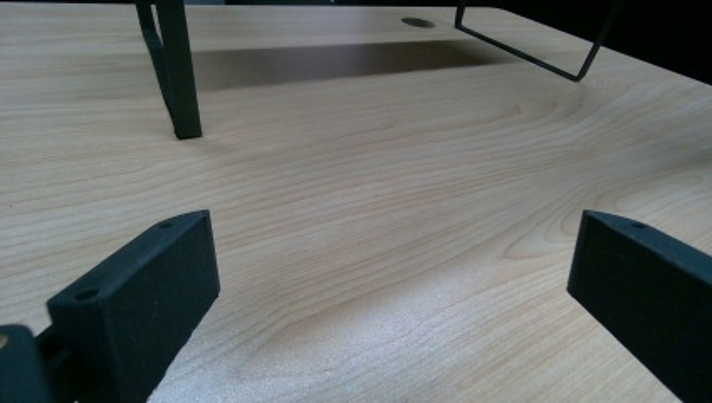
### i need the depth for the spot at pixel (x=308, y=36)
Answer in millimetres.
Estimated at 535 mm.

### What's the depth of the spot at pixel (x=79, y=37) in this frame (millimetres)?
It's about 417 mm away.

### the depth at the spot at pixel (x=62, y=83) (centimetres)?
33.0 cm or so.

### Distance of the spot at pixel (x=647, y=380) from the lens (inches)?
Close to 7.0 in.

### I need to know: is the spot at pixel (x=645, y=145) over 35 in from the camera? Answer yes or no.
no

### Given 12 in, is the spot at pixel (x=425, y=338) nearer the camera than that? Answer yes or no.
yes

